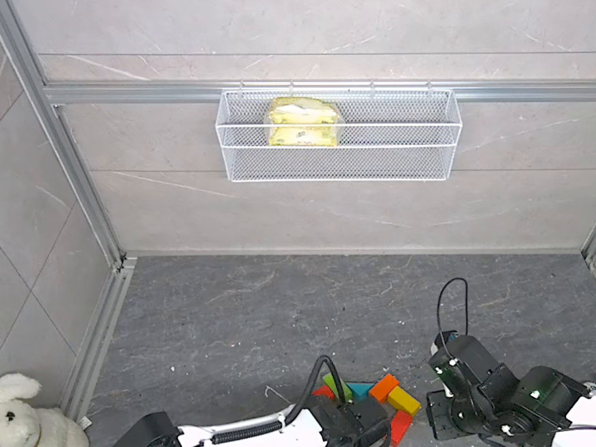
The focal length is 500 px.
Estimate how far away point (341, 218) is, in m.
1.20
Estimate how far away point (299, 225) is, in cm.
120.4
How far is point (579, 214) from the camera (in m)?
1.19
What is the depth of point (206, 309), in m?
1.13
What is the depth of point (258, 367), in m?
1.03
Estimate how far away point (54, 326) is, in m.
1.02
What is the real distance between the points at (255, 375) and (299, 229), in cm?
39.0
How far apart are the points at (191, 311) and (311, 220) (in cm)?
35.0
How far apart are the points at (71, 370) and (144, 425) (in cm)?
71.8
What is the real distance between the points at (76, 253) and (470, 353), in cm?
90.3
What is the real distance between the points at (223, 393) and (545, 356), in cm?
67.2
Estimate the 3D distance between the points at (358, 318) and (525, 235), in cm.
47.9
